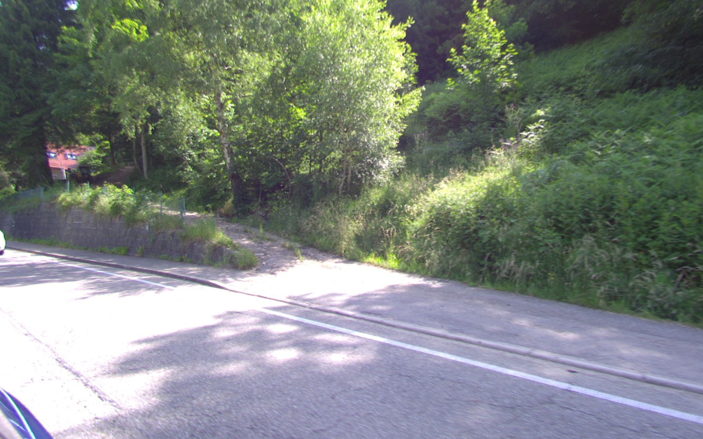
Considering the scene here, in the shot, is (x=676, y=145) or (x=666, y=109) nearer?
(x=676, y=145)

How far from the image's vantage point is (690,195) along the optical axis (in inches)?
256

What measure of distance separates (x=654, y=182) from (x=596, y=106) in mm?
10079

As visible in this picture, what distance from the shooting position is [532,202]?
922 centimetres

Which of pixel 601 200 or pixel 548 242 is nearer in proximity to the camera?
pixel 601 200

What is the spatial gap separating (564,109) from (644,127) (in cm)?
566

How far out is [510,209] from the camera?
9.26 meters

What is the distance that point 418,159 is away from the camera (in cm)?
1799

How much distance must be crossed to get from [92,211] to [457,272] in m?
17.4

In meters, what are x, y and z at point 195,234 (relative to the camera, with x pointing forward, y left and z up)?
(12.73, 4.82, -0.44)

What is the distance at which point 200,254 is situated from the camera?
12.2 meters

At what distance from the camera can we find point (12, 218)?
101ft

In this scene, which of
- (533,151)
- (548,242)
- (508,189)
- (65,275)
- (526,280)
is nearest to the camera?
(526,280)

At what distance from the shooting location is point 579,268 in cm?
722

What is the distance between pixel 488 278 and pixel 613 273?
2.15 m

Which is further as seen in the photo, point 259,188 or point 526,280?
point 259,188

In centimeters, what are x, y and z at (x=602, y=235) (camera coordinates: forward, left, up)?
(735, -444, -27)

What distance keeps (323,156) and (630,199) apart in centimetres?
1082

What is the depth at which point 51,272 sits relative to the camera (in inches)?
450

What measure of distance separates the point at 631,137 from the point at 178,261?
12.9 metres

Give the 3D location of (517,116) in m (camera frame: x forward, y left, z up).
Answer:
(16.16, -6.49, 3.94)

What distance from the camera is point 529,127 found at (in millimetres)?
16140

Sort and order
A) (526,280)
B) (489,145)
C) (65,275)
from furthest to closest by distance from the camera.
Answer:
1. (489,145)
2. (65,275)
3. (526,280)
